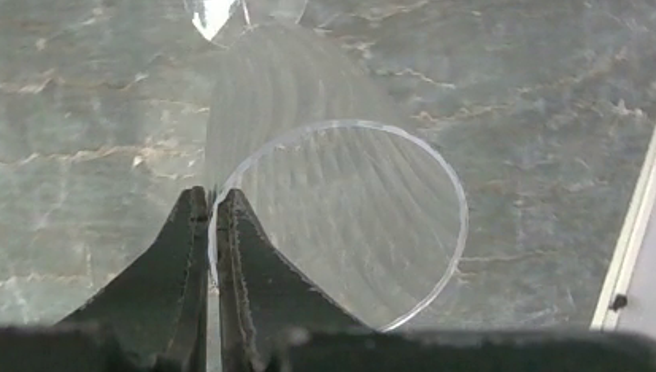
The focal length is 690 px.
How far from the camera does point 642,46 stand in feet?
1.417

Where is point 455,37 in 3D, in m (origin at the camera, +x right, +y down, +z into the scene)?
(0.070, -0.084, 0.393)

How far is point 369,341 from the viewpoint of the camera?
35 millimetres

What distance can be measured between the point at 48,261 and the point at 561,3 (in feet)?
1.057

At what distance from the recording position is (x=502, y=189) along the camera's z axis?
0.431m

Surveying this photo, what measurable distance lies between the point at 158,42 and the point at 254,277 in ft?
0.903

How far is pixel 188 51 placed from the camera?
1.147 feet

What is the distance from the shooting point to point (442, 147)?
411mm

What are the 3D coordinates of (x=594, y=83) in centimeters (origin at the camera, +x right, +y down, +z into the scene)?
(15.5, -6.2, 42.9)

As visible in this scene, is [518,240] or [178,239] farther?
[518,240]

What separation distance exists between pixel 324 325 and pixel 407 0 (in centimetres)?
32.3

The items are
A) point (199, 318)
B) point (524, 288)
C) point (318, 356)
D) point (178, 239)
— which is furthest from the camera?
point (524, 288)

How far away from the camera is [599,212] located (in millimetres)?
456

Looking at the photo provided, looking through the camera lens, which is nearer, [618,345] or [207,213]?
[618,345]

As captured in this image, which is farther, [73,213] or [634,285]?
[634,285]

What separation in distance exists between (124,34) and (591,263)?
0.321 m

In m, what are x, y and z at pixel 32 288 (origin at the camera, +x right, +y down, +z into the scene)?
(-0.161, 0.057, 0.360)

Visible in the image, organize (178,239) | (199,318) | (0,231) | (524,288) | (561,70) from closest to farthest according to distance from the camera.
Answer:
1. (199,318)
2. (178,239)
3. (0,231)
4. (561,70)
5. (524,288)

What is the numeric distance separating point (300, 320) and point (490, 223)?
36.7cm

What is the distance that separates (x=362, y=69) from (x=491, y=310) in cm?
17.7

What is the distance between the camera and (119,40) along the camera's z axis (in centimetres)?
33.7

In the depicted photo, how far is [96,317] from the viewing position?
7.9cm

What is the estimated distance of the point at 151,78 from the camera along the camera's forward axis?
13.69 inches
